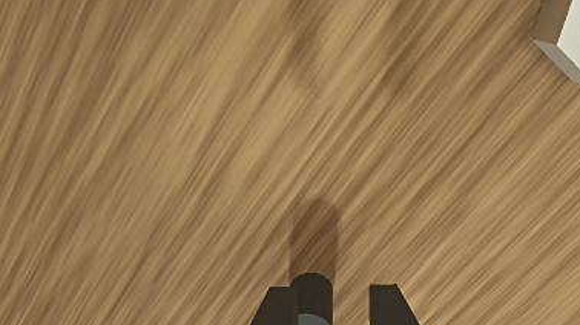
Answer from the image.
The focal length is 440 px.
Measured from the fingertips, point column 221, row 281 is 6.0 cm away.
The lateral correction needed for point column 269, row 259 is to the left.
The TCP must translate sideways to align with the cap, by 0.6 cm left.
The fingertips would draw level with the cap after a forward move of 1.8 cm.
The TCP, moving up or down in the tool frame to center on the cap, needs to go 1.6 cm down.
